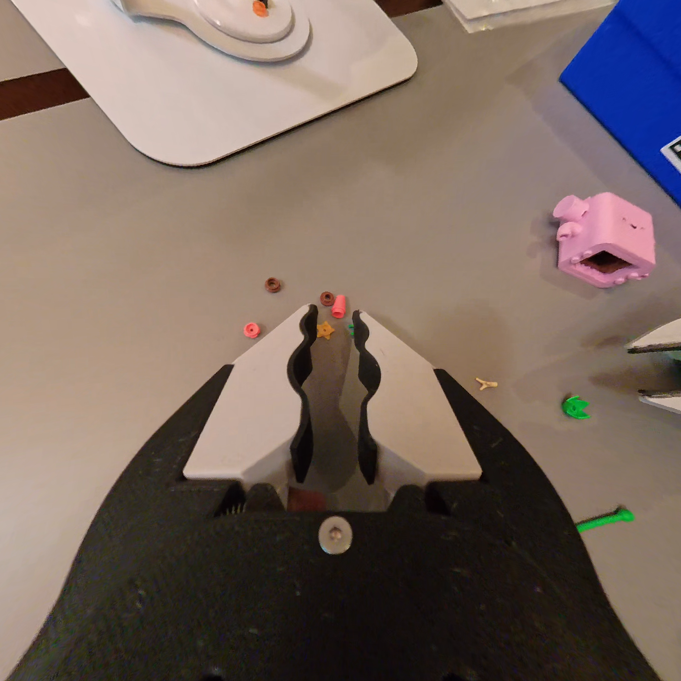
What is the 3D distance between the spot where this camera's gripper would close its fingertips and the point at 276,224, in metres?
0.064

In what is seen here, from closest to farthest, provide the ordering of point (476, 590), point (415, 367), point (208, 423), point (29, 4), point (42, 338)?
point (476, 590)
point (208, 423)
point (415, 367)
point (42, 338)
point (29, 4)

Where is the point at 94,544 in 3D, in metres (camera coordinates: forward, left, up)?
(0.052, 0.045, -0.037)

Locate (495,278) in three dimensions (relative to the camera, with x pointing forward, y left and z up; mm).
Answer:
(196, -106, 43)

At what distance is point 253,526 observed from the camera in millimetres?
51

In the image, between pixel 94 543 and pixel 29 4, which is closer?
pixel 94 543

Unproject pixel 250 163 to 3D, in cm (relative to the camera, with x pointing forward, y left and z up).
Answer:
(16.8, 5.3, 10.4)

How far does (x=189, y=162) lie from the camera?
15.4 cm

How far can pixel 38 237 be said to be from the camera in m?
0.129

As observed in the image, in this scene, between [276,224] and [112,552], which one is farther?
[276,224]

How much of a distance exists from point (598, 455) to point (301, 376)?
0.205m

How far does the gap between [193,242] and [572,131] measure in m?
0.342

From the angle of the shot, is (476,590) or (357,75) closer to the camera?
(476,590)

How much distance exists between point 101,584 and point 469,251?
0.221m

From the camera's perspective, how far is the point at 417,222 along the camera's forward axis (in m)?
0.190

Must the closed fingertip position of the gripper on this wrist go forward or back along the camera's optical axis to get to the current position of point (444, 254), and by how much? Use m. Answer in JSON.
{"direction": "forward", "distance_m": 0.037}

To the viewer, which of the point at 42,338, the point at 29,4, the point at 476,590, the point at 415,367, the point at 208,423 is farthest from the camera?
the point at 29,4

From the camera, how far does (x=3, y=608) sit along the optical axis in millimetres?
99

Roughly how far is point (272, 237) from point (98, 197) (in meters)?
0.084

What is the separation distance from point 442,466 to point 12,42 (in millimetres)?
278

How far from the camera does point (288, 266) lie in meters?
0.158

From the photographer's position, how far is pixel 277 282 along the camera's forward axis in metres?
0.148

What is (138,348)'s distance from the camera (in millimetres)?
129

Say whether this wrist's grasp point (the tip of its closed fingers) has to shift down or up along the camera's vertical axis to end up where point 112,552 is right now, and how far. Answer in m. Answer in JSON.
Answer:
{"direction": "down", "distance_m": 0.052}

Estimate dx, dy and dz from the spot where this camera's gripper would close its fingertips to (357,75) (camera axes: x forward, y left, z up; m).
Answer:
(0.050, -0.012, 0.173)

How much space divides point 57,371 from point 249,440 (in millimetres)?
108

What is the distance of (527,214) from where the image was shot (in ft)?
0.720
